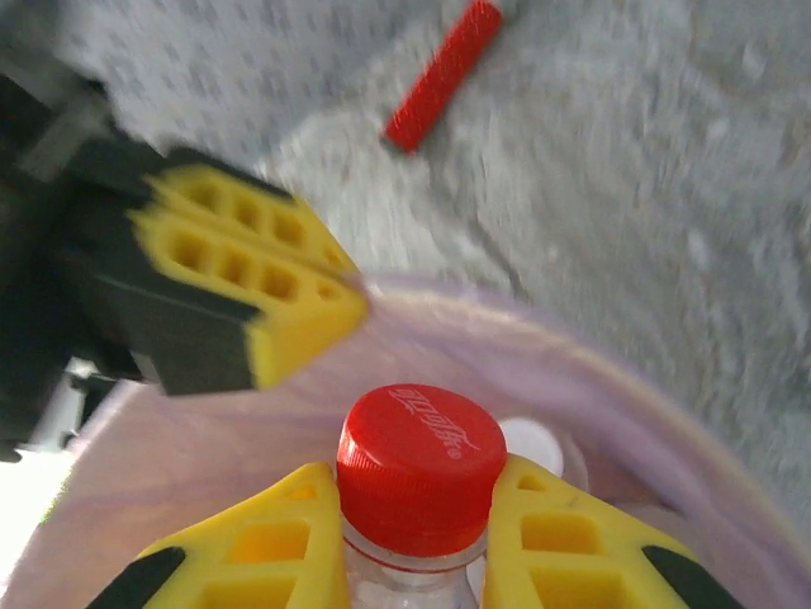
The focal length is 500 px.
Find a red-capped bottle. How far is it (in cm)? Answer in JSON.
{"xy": [421, 451], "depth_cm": 8.0}
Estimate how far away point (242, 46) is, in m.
0.58
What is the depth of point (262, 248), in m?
0.14
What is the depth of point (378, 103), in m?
0.59
